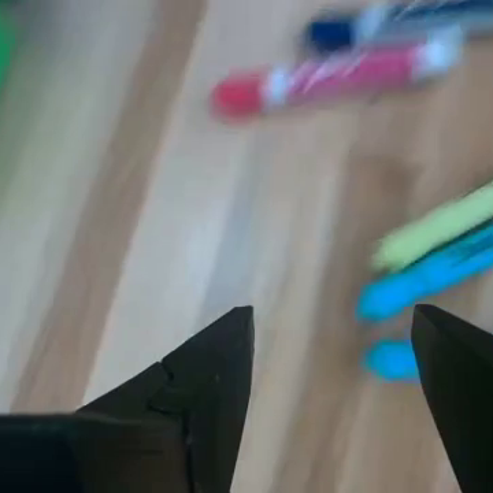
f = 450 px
A tool is carried from the blue marker at pixel (478, 252) straight over to the pink marker at pixel (259, 91). Does it head left or right in the picture? Answer: Left
Putting the blue marker at pixel (478, 252) and the pink marker at pixel (259, 91) in a lunchbox without changing their sideways order in the image, on which side does the blue marker at pixel (478, 252) end up: right or left? Answer: Right
In a top-to-bottom list of what's in the photo, would the pink marker at pixel (259, 91) be placed after the blue marker at pixel (478, 252)? Answer: No
